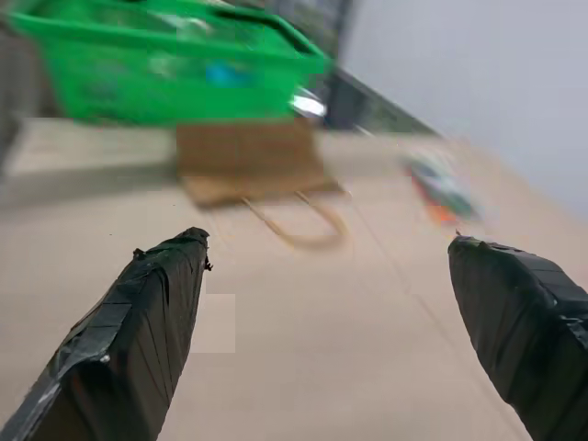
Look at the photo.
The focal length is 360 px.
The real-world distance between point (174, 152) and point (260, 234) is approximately 7 inches.
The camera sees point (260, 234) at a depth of 14 inches.
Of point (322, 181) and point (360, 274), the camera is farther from point (322, 181).
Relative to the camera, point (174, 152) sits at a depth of 18 inches.
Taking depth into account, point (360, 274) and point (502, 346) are 10 inches apart.
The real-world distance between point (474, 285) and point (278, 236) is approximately 11 inches.
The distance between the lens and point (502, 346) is 3 inches.
